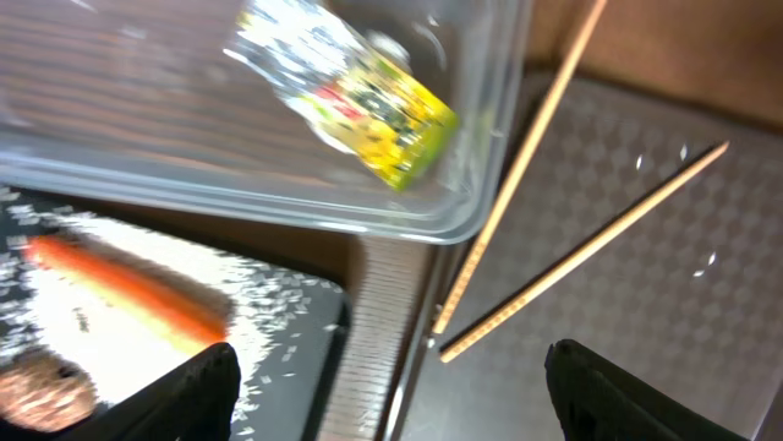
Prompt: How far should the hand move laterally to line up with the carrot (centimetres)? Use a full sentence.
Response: To line the gripper up with the carrot, it needs to move 15.2 centimeters to the left.

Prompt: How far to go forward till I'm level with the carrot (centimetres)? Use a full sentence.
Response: Looking down the gripper's axis, the fingertips are behind the carrot by 13.1 centimeters.

